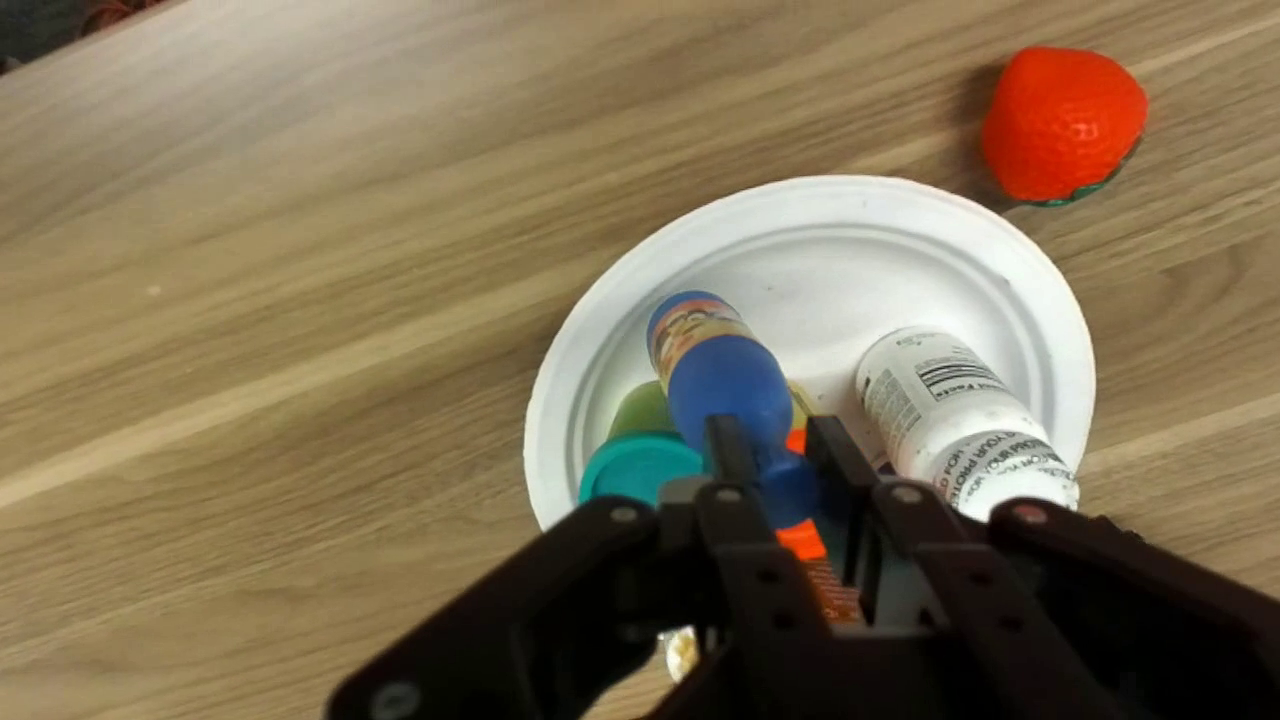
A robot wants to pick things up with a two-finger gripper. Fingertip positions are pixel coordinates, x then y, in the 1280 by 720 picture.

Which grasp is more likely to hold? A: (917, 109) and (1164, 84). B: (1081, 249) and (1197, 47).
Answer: A

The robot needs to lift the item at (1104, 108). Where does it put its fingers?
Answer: [[986, 223], [1091, 10]]

